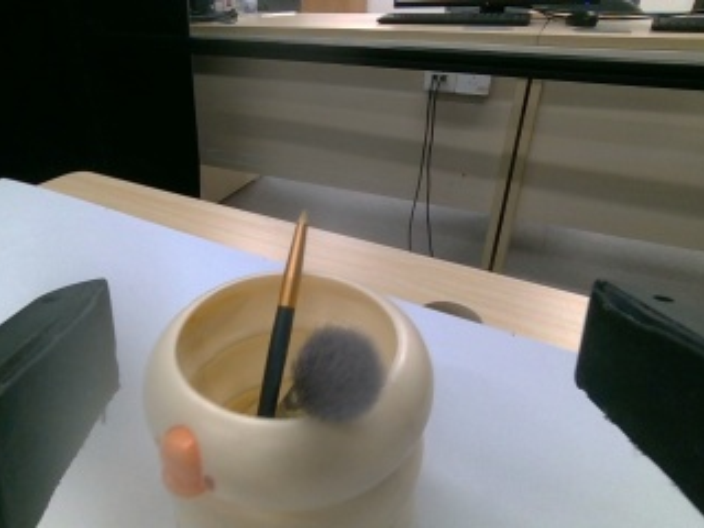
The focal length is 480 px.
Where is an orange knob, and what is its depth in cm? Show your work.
Position in the image: (181, 460)
Edge pixels: (169, 431), (193, 495)
Span in the image = √((193 − 169)² + (495 − 431)²) = 68 px
Physical span ≈ 2.0 cm
Depth = focal length × physical span ÷ span in the image = 480 × 2.0 ÷ 68 = 14.1 cm
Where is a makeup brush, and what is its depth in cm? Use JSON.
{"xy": [339, 372], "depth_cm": 11.8}
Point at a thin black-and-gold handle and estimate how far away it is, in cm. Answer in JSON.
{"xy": [282, 320], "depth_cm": 17.9}
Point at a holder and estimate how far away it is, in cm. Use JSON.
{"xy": [289, 438], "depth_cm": 13.3}
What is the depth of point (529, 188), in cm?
131.3
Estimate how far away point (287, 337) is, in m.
0.176
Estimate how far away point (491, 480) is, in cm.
22.5
